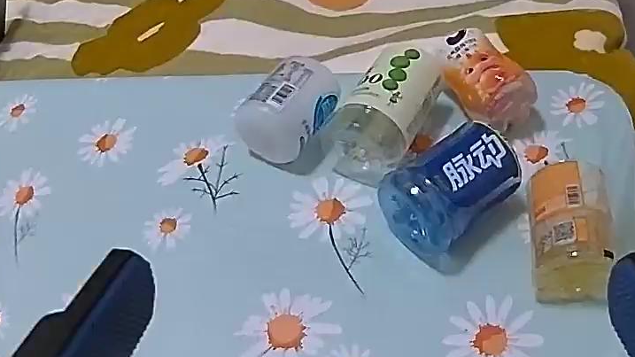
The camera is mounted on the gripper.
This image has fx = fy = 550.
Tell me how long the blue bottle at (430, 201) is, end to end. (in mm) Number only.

100

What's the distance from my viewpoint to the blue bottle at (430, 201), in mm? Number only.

342

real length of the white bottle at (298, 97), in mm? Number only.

90

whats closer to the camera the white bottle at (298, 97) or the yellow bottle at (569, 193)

yellow bottle

